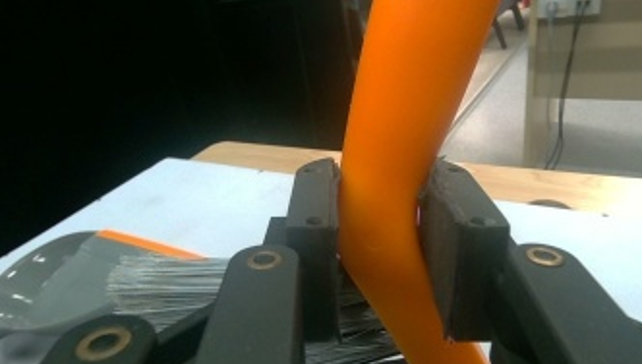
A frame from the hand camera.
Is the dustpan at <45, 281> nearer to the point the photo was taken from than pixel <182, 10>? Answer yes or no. yes
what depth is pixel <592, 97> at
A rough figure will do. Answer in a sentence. Pixel <592, 97> has a depth from the camera of 1333 mm.
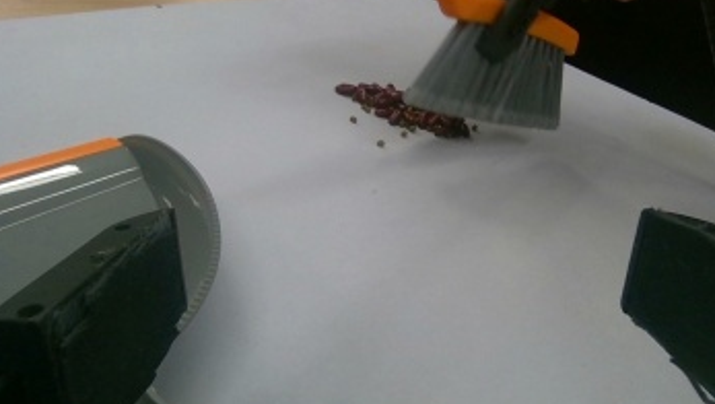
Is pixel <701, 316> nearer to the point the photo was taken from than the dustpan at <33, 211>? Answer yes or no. yes
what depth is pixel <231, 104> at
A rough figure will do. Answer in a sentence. Pixel <231, 104> has a depth from the camera of 311 mm.
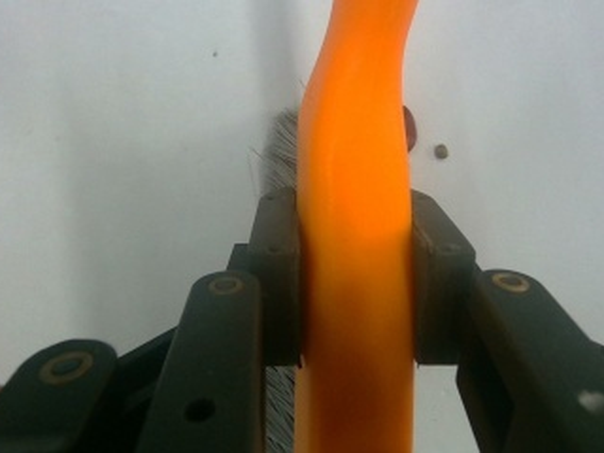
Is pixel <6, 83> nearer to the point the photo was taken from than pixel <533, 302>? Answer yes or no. no
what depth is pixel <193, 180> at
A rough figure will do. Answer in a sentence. Pixel <193, 180> has a depth from the camera of 147 mm.
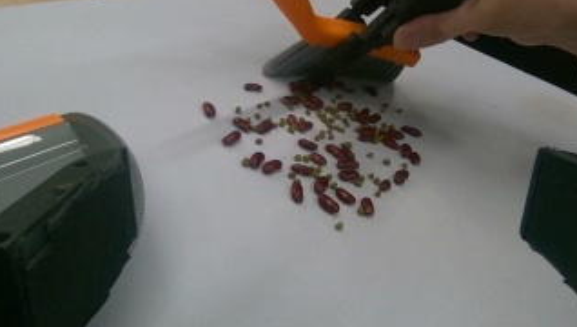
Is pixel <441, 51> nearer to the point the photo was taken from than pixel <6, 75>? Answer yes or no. no
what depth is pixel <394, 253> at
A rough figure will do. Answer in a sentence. Pixel <394, 253> has a depth from the camera of 236 mm.
